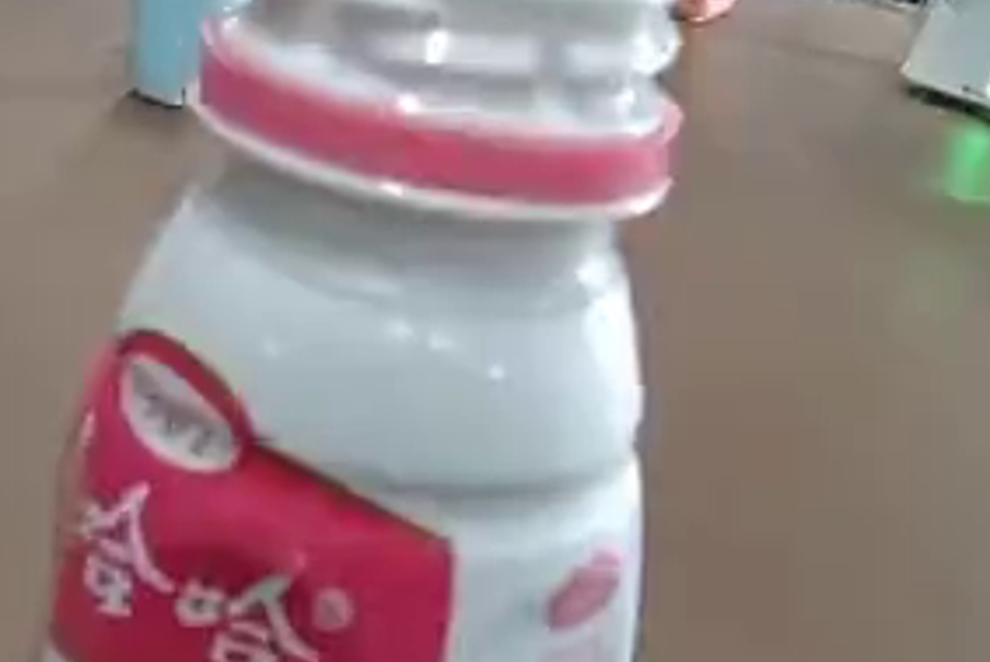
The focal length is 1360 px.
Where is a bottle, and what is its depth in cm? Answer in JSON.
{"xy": [337, 653], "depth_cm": 10.7}
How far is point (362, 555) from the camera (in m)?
0.10
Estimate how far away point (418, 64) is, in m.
0.10
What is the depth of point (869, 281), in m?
0.70
